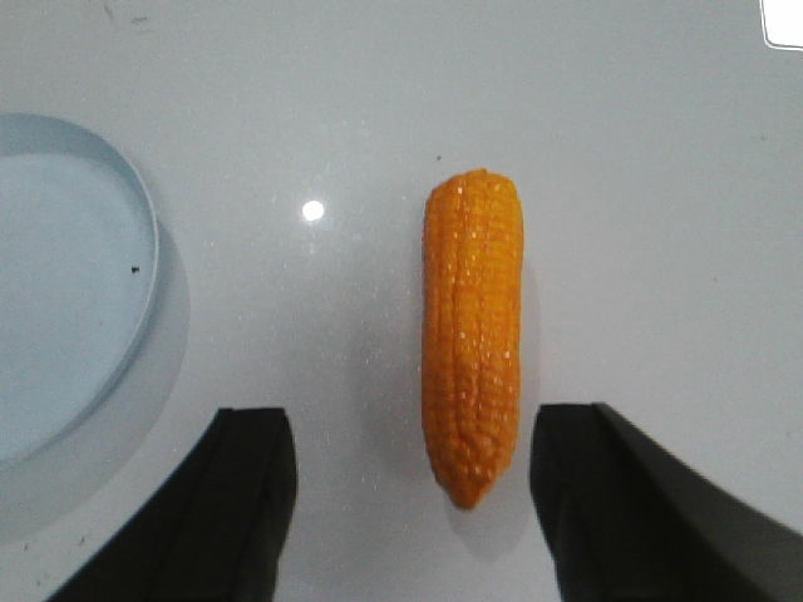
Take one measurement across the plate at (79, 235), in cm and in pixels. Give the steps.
True size ≈ 14.7 cm
Edges: (79, 127), (79, 422)
Apparent size = 422 − 127 = 295 px
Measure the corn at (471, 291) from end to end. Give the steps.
True size ≈ 13.7 cm
Edges: (470, 508), (473, 171)
Apparent size = √((473 − 470)² + (508 − 171)²) = 337 px
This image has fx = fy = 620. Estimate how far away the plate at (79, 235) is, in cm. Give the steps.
Distance from the camera = focal length × true size / apparent size = 620 × 14.7 / 295 = 30.9 cm
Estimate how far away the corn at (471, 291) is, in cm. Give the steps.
Distance from the camera = focal length × true size / apparent size = 620 × 13.7 / 337 = 25.2 cm
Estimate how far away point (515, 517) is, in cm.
25.0
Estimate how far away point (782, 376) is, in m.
0.27
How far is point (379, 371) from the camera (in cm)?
27.6
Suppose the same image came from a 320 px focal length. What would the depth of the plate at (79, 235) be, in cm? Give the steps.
Distance from the camera = focal length × true size / apparent size = 320 × 14.7 / 295 = 15.9 cm
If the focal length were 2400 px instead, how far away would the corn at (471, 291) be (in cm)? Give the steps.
Distance from the camera = focal length × true size / apparent size = 2400 × 13.7 / 337 = 97.6 cm
